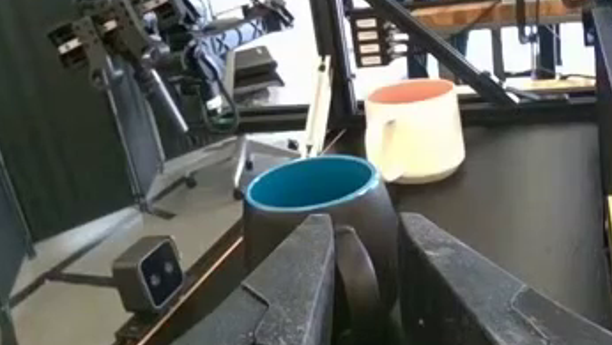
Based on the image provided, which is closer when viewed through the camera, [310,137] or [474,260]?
[474,260]

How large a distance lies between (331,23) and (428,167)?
0.28m

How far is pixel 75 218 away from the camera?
8.157 ft

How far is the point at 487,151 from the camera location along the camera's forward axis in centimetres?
55.7

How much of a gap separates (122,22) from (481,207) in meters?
0.43

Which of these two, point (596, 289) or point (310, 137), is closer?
point (596, 289)

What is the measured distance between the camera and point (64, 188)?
2.43m

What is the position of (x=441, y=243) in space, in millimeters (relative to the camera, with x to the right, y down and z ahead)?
(21, 11, 89)

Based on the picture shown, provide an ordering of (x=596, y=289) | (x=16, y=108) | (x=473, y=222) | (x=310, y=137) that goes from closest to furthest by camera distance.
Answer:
(x=596, y=289) → (x=473, y=222) → (x=310, y=137) → (x=16, y=108)

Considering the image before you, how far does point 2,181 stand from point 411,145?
2137mm

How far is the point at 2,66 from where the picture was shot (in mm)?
2201

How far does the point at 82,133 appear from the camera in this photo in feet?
7.96

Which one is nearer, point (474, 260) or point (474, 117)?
point (474, 260)

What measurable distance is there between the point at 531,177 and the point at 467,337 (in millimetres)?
454

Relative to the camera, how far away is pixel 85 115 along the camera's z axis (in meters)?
2.42

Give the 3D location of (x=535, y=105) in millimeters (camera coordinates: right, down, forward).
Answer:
(258, -76, 636)

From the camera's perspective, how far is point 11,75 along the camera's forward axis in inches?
87.56

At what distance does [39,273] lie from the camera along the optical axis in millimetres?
2332

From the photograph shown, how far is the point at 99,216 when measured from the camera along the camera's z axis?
100.21 inches

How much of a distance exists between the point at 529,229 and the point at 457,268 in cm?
36.6

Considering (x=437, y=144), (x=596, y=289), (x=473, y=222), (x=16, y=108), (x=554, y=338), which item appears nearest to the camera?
(x=554, y=338)

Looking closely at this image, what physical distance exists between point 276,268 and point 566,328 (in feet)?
0.13

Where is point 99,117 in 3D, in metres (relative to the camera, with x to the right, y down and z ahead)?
(-0.869, -0.234, 2.450)
